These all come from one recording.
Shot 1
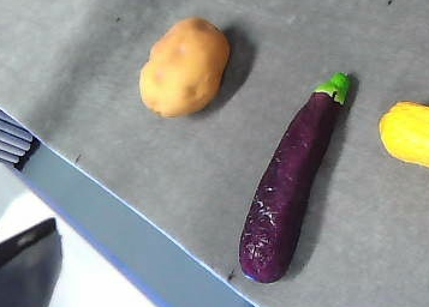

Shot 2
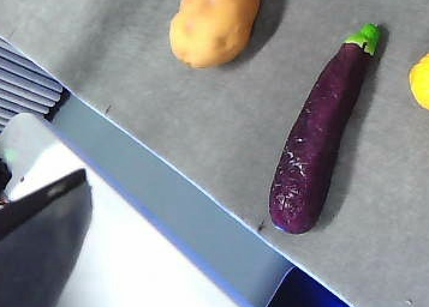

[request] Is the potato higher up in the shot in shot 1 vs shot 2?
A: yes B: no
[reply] B
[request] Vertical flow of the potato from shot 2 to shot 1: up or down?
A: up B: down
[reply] B
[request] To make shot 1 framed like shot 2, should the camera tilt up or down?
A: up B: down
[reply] B
